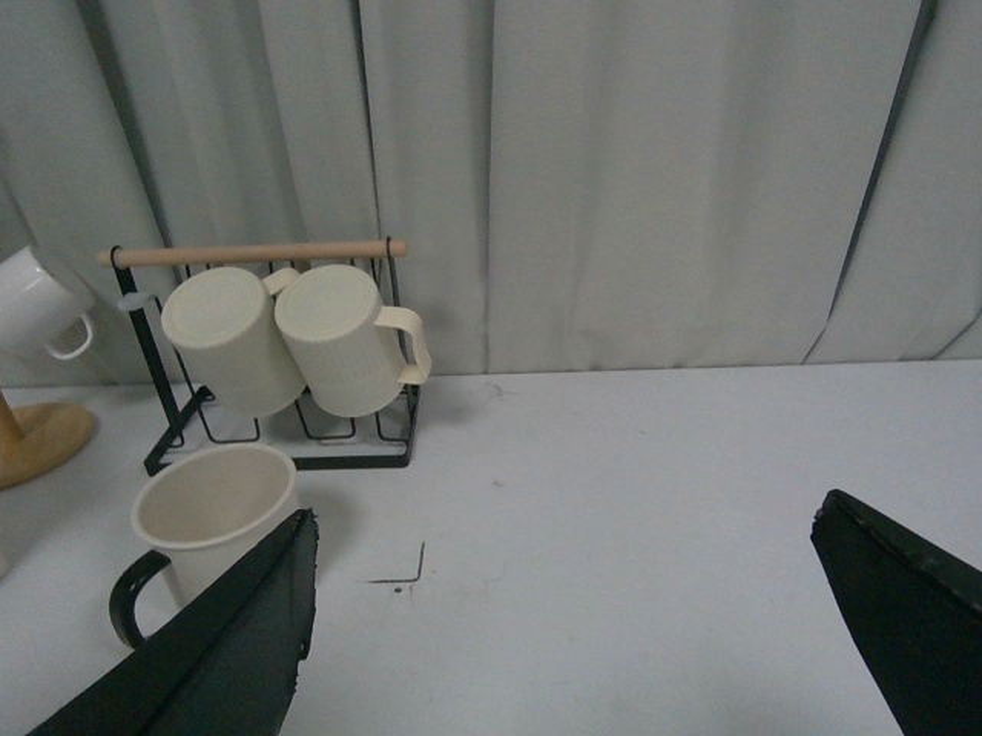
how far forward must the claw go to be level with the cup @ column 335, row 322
305 millimetres
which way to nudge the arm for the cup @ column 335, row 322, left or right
Left
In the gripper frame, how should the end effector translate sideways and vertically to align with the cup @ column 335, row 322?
Left: 116 millimetres, down: 109 millimetres
